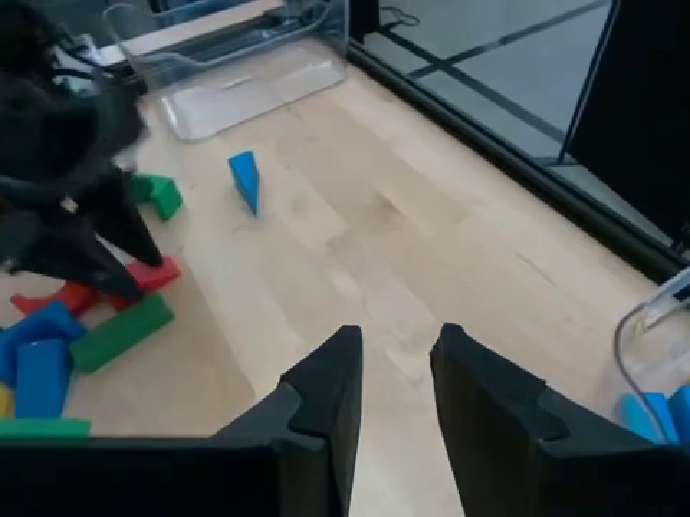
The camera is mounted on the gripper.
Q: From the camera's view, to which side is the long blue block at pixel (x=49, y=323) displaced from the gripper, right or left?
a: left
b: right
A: a: left
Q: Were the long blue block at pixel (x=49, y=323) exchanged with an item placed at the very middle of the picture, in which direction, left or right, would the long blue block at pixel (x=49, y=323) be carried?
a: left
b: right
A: b: right
